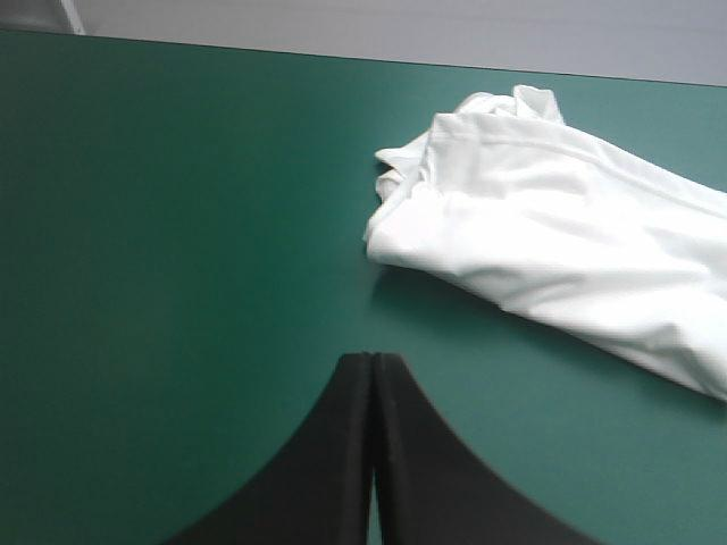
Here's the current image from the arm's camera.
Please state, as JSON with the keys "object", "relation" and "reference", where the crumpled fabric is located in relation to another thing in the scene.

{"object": "white fabric", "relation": "on", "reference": "dark green surface"}

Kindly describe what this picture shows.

The picture shows a crumpled piece of white fabric lying on a plain dark green surface, with a dark, pointed gripper at the bottom of the view and a pale grey area along the top.

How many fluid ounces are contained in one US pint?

One US pint contains 16 US fluid ounces.

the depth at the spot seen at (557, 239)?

around 40.9 cm

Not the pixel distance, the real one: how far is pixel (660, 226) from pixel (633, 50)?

around 28.6 cm

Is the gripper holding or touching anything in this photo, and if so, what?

The gripper does not appear to be holding anything.

